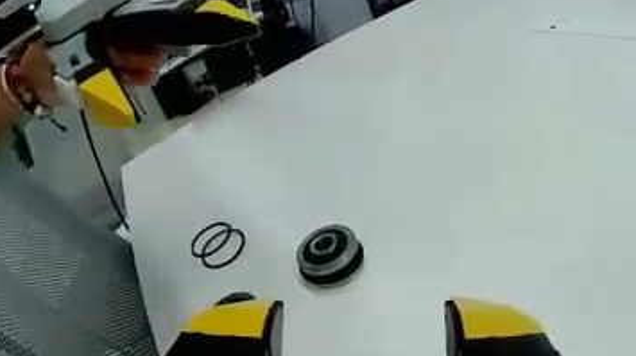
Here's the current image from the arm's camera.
Question: How wide should I open the fingers to get around the wheel, in millimeters? Number only.
Answer: 42

